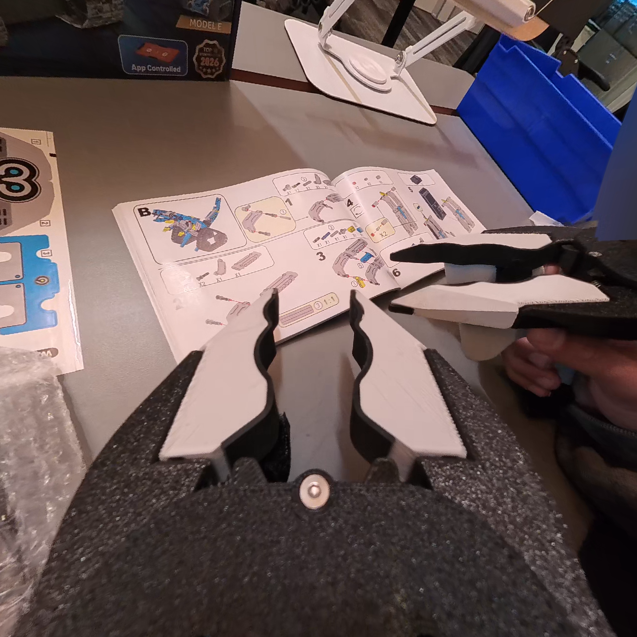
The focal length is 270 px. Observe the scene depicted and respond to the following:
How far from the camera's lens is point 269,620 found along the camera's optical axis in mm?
38

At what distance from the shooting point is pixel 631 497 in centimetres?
18.0

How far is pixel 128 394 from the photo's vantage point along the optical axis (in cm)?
13.6

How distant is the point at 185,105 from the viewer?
23.6cm

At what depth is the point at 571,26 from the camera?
342 mm

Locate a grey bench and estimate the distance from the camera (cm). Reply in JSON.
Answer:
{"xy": [165, 138], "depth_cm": 21.2}

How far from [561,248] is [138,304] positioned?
0.264m

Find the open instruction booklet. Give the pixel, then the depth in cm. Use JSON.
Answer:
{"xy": [241, 248], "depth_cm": 19.0}

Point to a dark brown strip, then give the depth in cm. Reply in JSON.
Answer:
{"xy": [275, 80], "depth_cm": 30.6}

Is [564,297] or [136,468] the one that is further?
[564,297]

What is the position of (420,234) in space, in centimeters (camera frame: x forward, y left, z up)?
(26.2, -10.0, 8.3)

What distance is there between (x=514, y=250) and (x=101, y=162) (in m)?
0.285

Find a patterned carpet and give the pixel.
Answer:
(434, 20)

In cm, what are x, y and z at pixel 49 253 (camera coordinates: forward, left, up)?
(14.8, 15.0, 3.6)

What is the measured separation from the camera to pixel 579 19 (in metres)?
0.339

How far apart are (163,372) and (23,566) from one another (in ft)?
0.265

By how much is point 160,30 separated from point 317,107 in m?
0.164

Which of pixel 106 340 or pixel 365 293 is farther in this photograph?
pixel 365 293

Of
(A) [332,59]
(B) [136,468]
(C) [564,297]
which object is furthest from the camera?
(A) [332,59]

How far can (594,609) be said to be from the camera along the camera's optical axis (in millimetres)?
41

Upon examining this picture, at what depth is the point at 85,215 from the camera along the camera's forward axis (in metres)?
0.164
